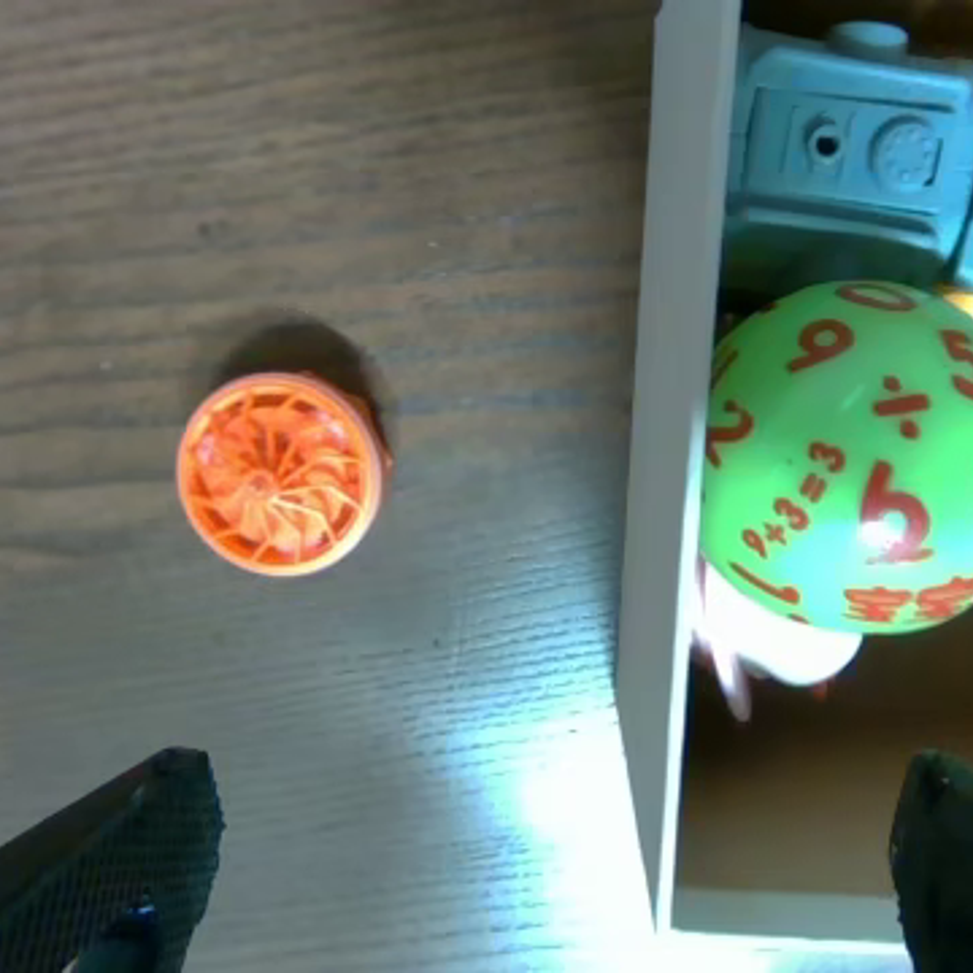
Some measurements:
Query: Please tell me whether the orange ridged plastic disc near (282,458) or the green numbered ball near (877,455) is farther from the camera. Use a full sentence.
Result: Comparing how far the orange ridged plastic disc near (282,458) and the green numbered ball near (877,455) are from the camera, the farther is the orange ridged plastic disc.
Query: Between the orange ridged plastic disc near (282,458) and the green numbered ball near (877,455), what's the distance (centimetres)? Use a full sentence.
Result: Between the orange ridged plastic disc near (282,458) and the green numbered ball near (877,455), the distance is 14.1 centimetres.
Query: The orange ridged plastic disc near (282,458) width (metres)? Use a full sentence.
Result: The true width of the orange ridged plastic disc near (282,458) is 0.051 metres.
